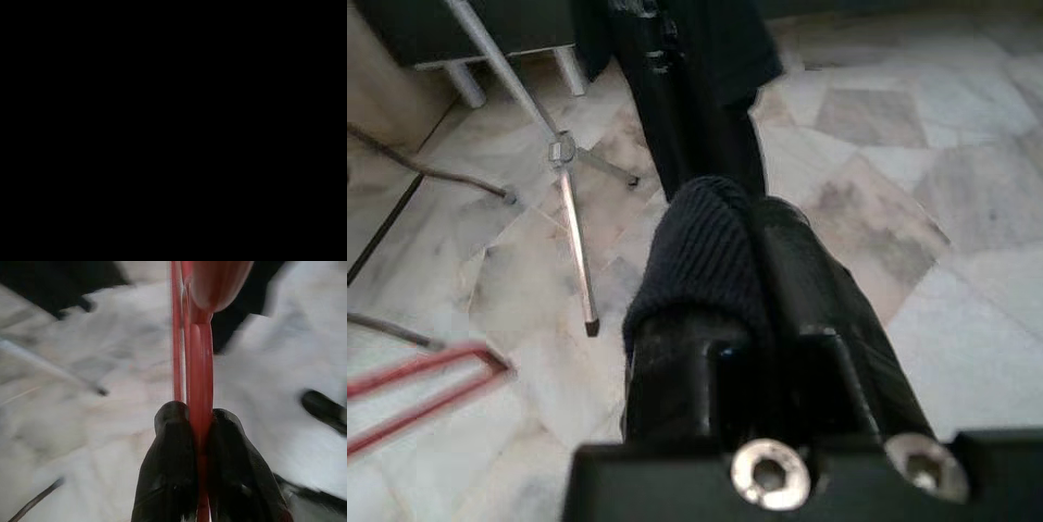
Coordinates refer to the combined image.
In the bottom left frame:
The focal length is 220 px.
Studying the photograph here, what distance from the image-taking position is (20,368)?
909 millimetres

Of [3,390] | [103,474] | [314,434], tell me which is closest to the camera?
[314,434]

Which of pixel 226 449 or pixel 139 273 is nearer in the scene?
pixel 226 449

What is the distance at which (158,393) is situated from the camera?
78.2cm

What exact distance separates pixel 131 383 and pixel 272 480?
77.0 centimetres

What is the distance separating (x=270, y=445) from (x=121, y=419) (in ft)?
1.64

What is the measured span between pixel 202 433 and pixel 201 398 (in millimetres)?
13

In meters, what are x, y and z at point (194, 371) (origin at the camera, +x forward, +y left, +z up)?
(0.077, -0.007, 0.007)

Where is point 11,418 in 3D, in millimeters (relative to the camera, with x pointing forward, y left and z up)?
(872, 657, -106)

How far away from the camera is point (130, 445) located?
0.77 m

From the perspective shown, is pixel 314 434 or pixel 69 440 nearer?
pixel 314 434

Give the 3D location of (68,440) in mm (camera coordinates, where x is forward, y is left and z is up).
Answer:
(810, 398, -177)

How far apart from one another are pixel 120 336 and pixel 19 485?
0.67 meters

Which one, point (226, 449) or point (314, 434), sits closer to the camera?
point (226, 449)

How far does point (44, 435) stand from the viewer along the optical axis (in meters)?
0.83

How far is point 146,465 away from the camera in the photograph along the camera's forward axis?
0.07 meters

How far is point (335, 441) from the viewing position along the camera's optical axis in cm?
62.1

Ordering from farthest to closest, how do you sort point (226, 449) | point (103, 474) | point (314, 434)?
point (103, 474)
point (314, 434)
point (226, 449)

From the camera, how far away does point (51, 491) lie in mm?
746

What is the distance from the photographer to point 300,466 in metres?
0.62

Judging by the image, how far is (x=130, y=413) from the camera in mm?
787

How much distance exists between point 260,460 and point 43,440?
0.94 meters

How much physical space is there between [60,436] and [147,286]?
66.7 cm
